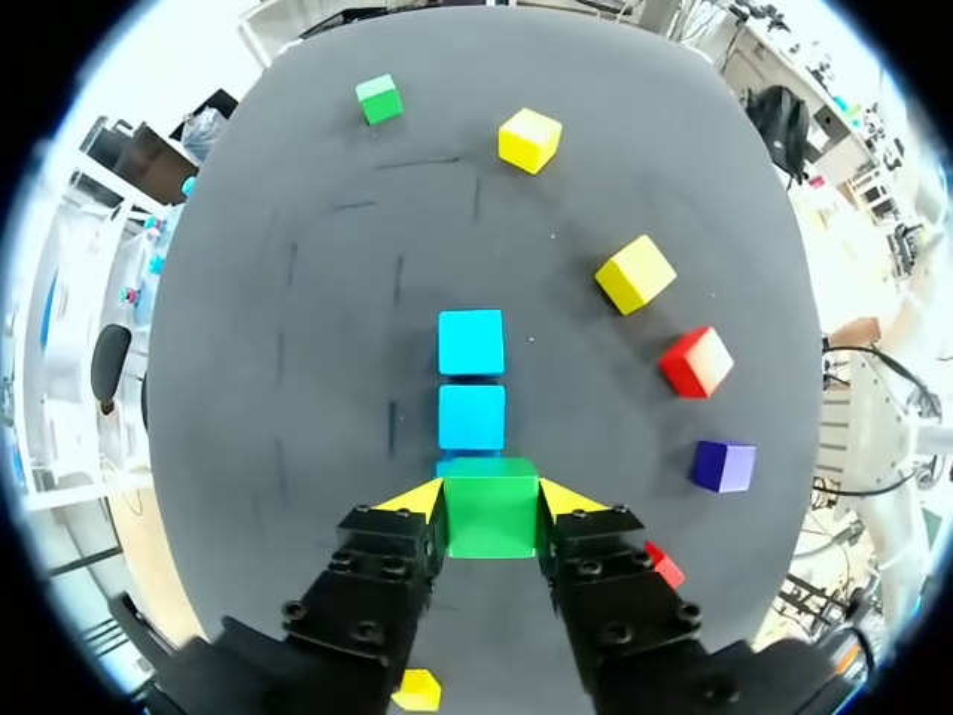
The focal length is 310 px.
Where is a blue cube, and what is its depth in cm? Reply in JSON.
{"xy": [468, 334], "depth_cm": 14.5}
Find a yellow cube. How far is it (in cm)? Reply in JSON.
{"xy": [530, 134], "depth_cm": 15.5}
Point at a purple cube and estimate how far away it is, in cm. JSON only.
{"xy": [722, 468], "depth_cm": 14.0}
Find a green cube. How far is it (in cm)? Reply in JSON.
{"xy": [492, 492], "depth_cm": 9.3}
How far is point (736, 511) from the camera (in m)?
0.164
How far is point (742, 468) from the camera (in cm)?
13.8
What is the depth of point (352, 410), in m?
0.172
